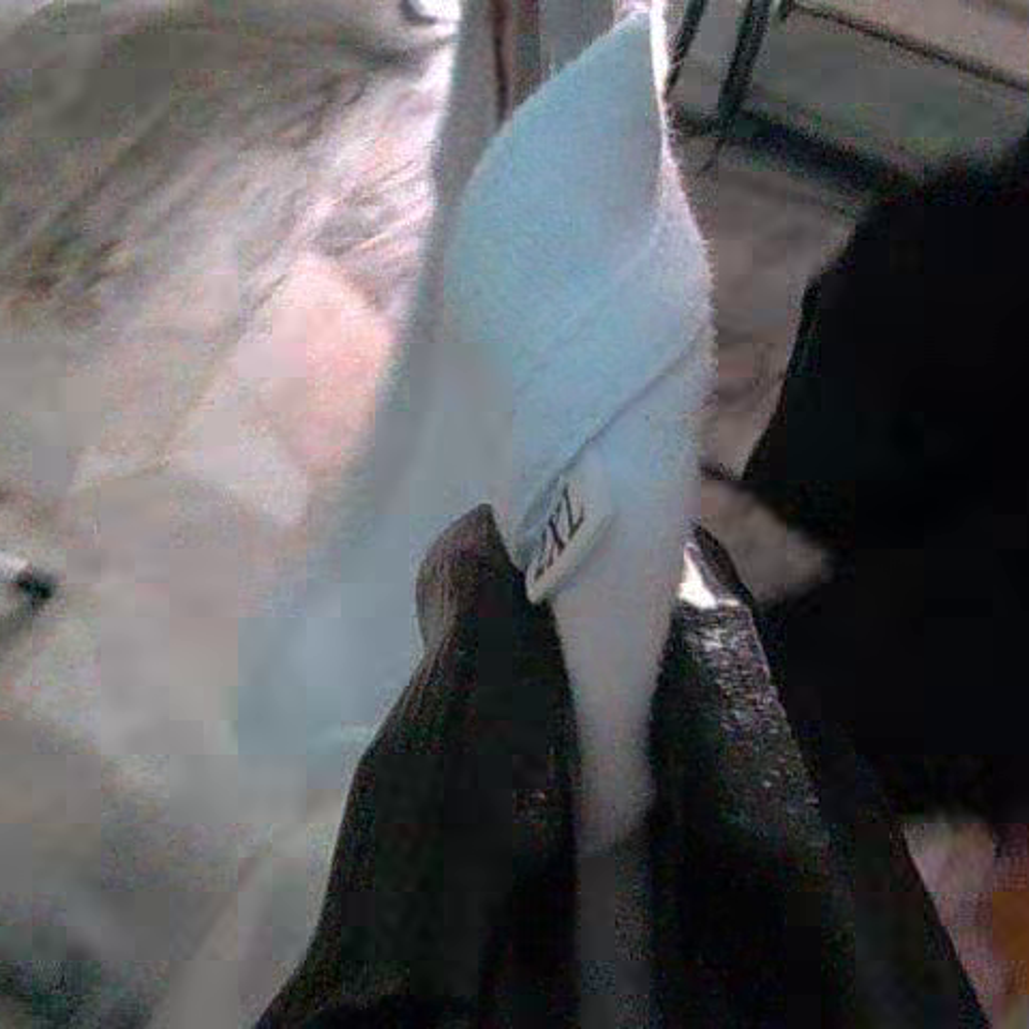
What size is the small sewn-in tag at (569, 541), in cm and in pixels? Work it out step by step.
Physical size ≈ 1.0 cm
Edge pixels: (551, 593), (597, 461)
Apparent size = √((597 - 551)² + (593 - 461)²) = 140 px
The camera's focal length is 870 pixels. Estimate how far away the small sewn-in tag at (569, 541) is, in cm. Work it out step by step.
Depth = focal length · physical size / apparent size = 870 · 1.0 / 140 = 6.2 cm
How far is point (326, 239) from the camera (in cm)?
114.3
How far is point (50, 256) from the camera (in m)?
1.03
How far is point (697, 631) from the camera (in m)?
0.07
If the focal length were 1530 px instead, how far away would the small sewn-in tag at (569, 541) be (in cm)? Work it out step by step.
Depth = focal length · physical size / apparent size = 1530 · 1.0 / 140 = 10.9 cm
